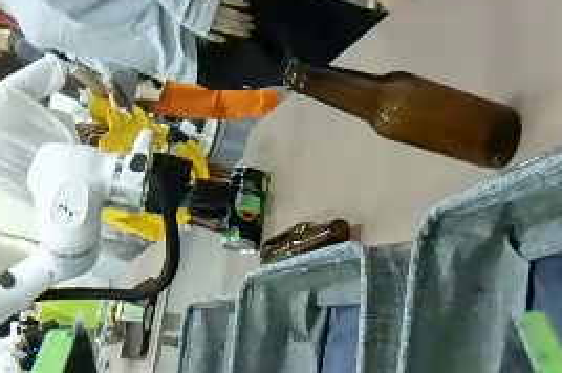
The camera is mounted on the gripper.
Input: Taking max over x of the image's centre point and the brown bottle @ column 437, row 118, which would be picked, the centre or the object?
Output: the object
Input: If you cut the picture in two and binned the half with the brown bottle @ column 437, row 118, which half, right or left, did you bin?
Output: right
